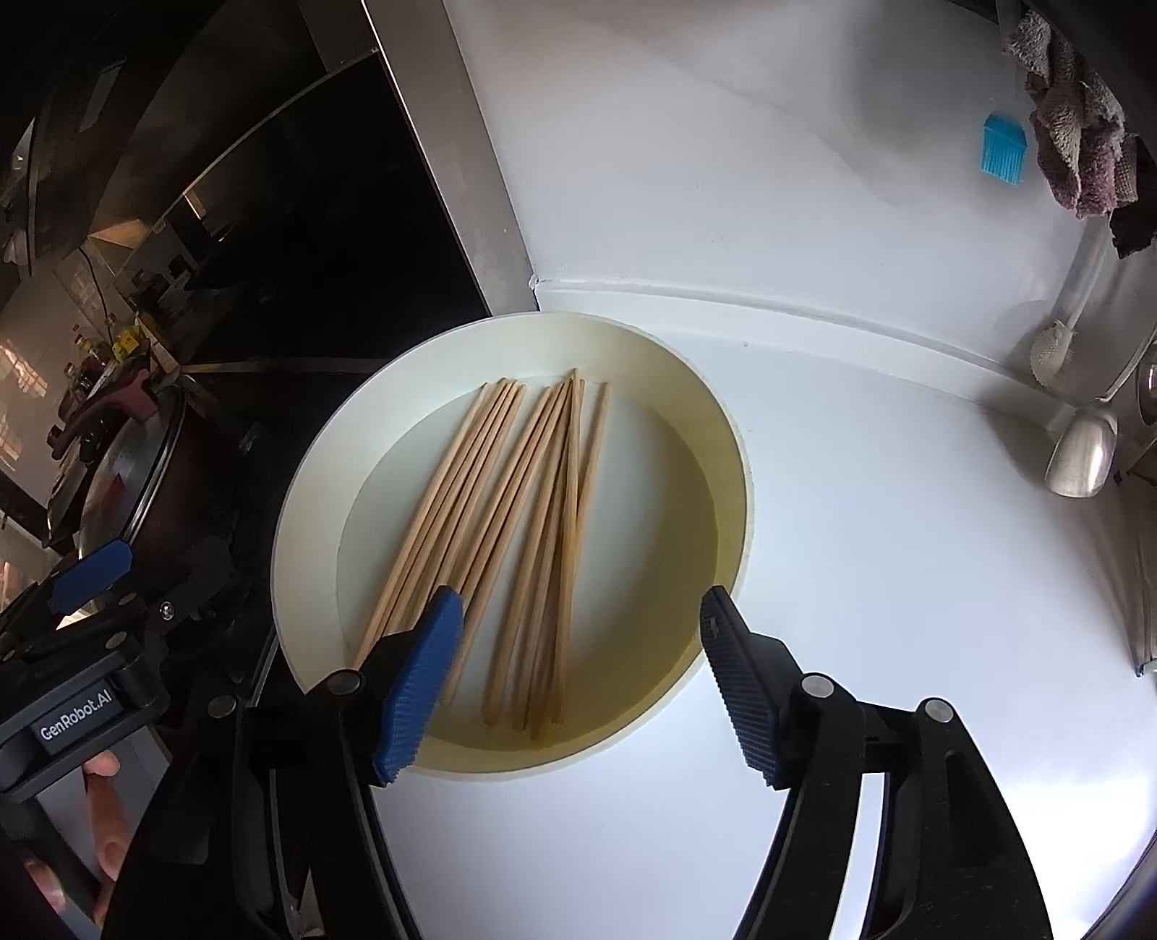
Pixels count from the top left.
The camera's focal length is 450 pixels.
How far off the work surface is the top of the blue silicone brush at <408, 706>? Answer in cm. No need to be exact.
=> 19 cm
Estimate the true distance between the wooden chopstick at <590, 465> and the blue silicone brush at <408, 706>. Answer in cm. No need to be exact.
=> 21 cm
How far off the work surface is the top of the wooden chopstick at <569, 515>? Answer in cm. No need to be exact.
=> 3 cm
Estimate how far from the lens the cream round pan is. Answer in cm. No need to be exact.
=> 25 cm
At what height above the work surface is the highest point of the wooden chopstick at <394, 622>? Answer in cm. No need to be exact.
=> 3 cm
